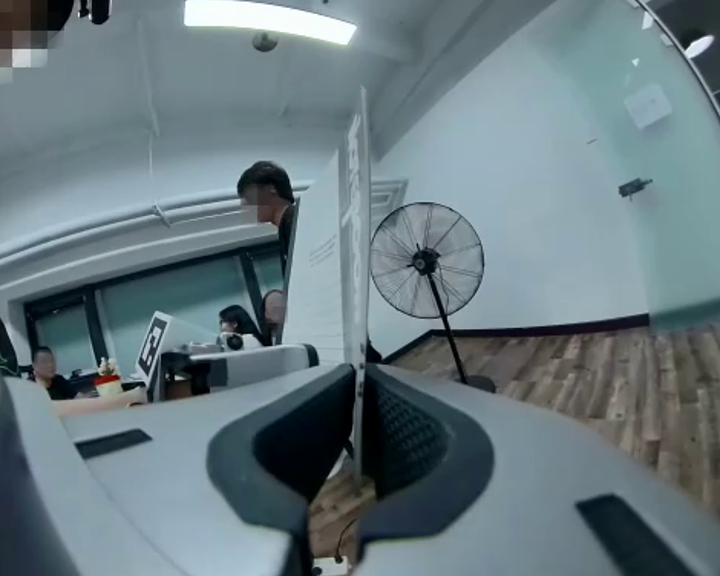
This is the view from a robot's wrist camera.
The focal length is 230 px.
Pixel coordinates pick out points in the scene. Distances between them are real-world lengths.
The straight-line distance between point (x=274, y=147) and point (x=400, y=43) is 1.80 meters.
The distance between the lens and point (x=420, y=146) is 2.25 meters.
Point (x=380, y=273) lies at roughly 1.63 meters from the camera.
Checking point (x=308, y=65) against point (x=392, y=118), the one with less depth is point (x=308, y=65).
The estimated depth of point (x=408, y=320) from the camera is 2.86 meters.
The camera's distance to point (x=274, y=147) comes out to 2.25 meters.
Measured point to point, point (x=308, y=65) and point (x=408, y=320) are 3.16 meters apart.
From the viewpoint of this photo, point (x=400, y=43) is 1.58 meters away.
